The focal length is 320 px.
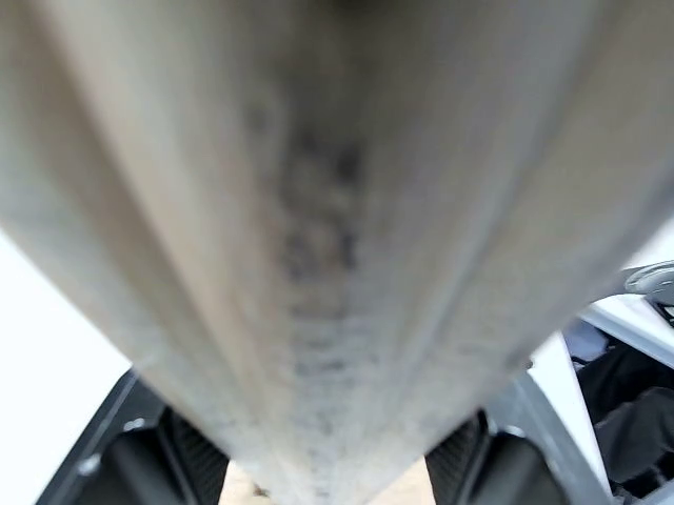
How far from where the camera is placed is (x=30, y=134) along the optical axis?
0.110 ft

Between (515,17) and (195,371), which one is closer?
(515,17)

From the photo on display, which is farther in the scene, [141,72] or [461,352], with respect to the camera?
[461,352]

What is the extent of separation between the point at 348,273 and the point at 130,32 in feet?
0.106

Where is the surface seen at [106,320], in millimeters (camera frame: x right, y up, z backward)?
(-34, -7, -47)

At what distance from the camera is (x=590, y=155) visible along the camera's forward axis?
0.036 meters

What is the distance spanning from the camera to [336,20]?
28 millimetres

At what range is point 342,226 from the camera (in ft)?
0.122

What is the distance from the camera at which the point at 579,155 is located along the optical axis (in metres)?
0.036

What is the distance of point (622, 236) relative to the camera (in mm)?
43

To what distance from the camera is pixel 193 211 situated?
3.7cm

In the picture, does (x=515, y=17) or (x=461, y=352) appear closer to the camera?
(x=515, y=17)

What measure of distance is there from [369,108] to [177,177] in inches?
0.86

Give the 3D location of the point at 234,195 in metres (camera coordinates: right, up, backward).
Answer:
(-0.012, 0.008, -0.036)

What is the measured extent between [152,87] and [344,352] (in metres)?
0.040

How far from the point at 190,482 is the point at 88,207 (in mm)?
53

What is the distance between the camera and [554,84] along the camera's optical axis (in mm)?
32

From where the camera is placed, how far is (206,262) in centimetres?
4.1

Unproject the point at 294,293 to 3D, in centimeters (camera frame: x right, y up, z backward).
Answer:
(-0.6, -0.3, -4.2)

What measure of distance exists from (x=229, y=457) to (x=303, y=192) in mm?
63
